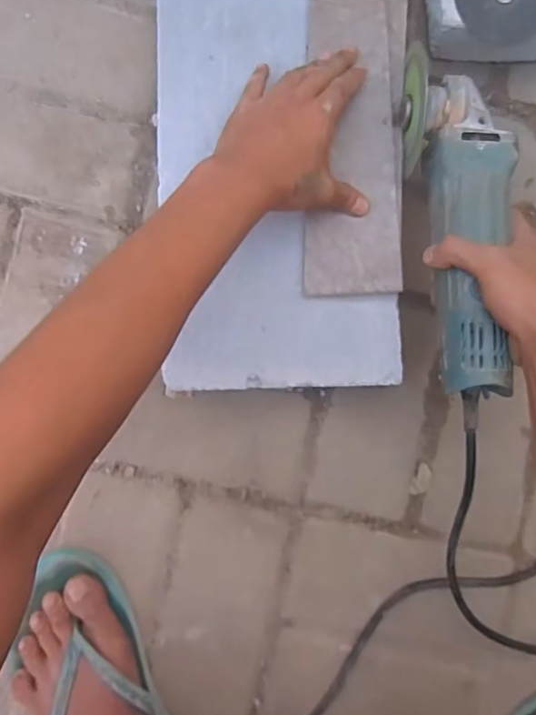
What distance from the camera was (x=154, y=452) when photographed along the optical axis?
55.9 cm

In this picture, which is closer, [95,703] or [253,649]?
[95,703]

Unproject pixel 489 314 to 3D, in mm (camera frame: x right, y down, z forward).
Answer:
(159, -32, 407)

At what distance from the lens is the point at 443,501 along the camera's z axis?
0.56m

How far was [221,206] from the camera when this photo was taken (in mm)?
348

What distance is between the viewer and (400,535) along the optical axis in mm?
559

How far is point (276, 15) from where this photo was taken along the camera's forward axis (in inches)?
18.09

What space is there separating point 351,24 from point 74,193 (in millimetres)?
291

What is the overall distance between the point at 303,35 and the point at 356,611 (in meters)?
0.51

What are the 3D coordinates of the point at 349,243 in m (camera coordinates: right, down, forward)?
(0.066, -0.094, 0.461)

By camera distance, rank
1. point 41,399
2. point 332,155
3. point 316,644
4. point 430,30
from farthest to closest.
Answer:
point 316,644
point 430,30
point 332,155
point 41,399

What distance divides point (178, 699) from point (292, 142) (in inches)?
19.30

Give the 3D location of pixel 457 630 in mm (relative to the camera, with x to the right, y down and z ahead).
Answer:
(178, 250, 564)

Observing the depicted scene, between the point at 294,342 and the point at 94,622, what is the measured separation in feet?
0.95

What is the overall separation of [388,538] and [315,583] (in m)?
0.08

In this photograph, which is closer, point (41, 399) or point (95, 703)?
point (41, 399)

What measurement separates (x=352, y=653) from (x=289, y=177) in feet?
1.41

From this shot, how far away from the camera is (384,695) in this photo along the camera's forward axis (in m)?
0.56

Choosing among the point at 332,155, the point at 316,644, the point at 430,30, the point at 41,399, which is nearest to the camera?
the point at 41,399

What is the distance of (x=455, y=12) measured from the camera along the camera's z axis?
1.506 feet

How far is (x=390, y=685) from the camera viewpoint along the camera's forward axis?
56.0 cm

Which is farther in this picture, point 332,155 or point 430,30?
point 430,30

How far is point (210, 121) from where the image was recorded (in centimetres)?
46.7
